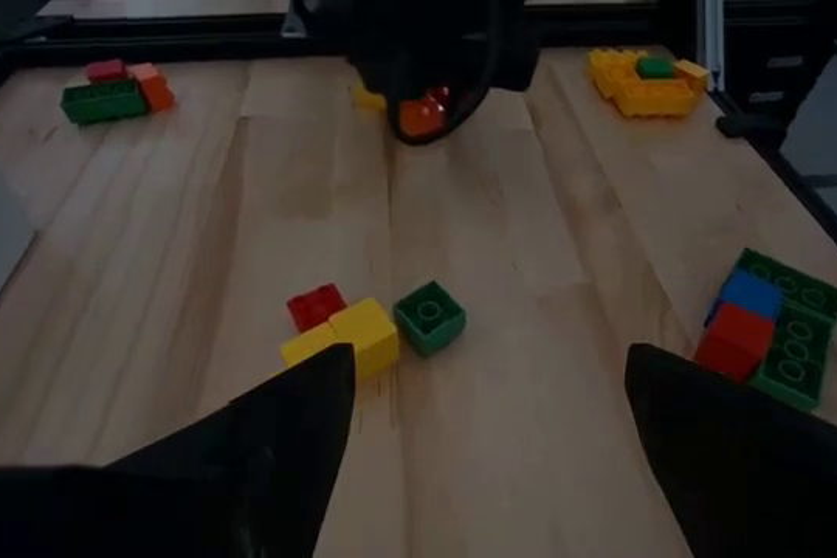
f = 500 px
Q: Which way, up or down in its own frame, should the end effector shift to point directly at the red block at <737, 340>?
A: down
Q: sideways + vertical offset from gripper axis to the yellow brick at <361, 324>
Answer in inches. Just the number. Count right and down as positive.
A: -2.5, 2.5
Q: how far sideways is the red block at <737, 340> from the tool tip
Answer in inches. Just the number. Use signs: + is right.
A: 5.9
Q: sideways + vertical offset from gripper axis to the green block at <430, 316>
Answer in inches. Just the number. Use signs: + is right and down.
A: -1.0, 2.7
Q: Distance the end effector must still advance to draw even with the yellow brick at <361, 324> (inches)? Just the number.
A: 6.5
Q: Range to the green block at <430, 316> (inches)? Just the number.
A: 12.1
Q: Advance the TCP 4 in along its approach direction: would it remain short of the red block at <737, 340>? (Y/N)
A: Y.
